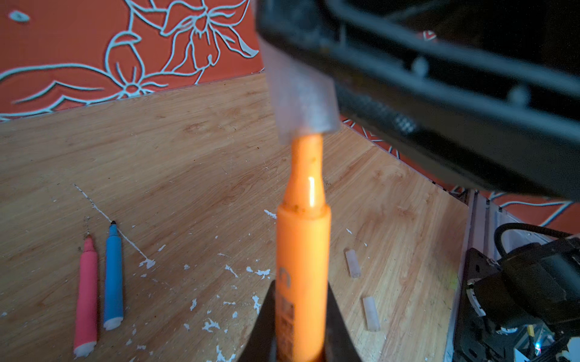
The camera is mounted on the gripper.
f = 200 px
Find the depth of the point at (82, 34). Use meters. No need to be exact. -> It's roughly 0.38 meters from the lens.
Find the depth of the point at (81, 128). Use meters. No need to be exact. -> It's roughly 0.37 meters from the lens.
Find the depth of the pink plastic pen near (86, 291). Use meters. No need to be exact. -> It's roughly 0.22 meters from the lens.
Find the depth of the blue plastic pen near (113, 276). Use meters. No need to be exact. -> It's roughly 0.23 meters from the lens.
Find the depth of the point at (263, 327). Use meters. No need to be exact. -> It's roughly 0.06 meters from the lens.
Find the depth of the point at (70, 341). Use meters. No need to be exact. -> It's roughly 0.20 meters from the lens.
